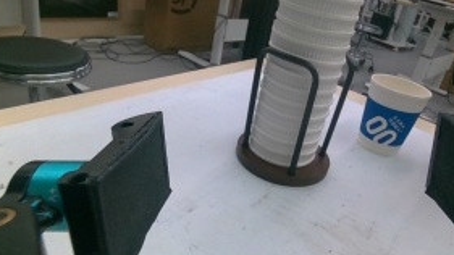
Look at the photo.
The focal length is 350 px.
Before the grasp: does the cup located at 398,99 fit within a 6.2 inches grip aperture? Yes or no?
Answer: Yes.
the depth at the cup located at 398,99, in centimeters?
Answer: 42.7 centimeters from the camera.
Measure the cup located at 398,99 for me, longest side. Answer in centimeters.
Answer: I make the cup located at 398,99 about 10.7 centimeters.
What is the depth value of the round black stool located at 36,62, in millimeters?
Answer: I'd say 1001 millimeters.
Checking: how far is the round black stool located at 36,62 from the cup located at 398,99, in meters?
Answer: Roughly 1.015 meters in a straight line.
